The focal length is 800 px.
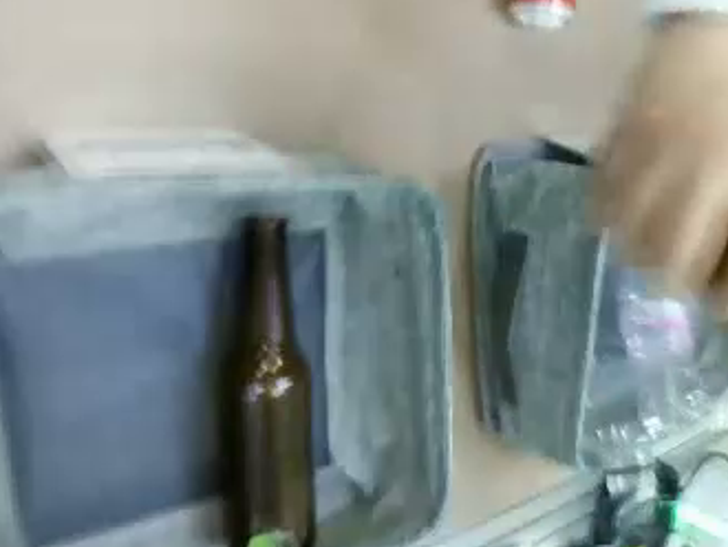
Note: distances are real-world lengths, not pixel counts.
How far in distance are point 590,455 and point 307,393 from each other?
22.8 cm

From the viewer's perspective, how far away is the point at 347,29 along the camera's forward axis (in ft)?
1.625

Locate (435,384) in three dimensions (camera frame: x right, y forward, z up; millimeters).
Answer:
(42, 476, -67)

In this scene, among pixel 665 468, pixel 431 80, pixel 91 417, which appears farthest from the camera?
pixel 665 468

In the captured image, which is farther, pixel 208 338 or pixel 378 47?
pixel 378 47

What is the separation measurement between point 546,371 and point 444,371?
3.95 inches

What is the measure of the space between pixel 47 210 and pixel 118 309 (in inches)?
2.70

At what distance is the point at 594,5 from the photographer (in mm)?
633

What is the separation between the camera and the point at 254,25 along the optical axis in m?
0.456

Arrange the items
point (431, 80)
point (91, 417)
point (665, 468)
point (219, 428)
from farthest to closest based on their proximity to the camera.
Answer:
point (665, 468) → point (431, 80) → point (219, 428) → point (91, 417)

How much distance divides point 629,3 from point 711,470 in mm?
702

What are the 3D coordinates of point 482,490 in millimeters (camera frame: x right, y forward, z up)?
(91, 612, -172)

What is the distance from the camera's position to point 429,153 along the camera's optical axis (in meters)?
0.545

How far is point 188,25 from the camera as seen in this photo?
43.2 cm

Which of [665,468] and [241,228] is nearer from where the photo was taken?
[241,228]

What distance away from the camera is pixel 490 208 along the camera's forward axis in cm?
55.9

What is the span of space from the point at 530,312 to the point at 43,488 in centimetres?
32.9

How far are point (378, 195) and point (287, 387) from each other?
0.124 m

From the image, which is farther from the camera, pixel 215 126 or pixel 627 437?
pixel 627 437

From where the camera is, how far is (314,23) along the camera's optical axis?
0.480 meters

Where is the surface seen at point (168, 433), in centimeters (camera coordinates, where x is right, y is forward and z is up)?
(-11.4, 44.6, -9.0)

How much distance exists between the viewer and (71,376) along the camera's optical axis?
40.8 cm

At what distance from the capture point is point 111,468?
0.426 m
